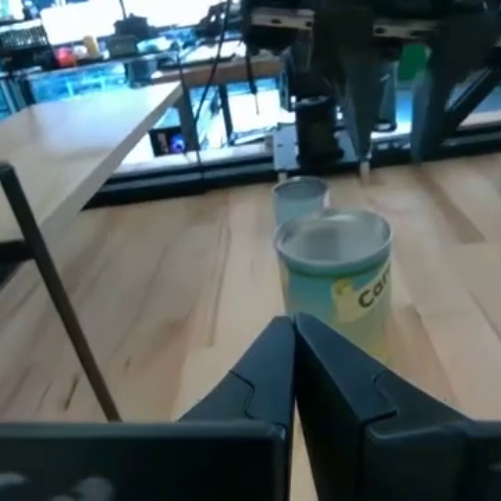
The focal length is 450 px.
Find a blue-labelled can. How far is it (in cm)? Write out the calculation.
Location: (331, 242)
Edge pixels: (283, 284), (390, 286)
Apparent span = √((390 - 283)² + (286 - 284)²) = 107 px
Physical span ≈ 6.3 cm
Depth = focal length × physical span / apparent span = 450 × 6.3 / 107 = 26.5 cm
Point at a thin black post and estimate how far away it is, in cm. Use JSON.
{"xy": [10, 181], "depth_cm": 18.8}
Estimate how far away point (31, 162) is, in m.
0.309
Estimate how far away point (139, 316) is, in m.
0.387
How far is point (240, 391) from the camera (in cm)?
6.7
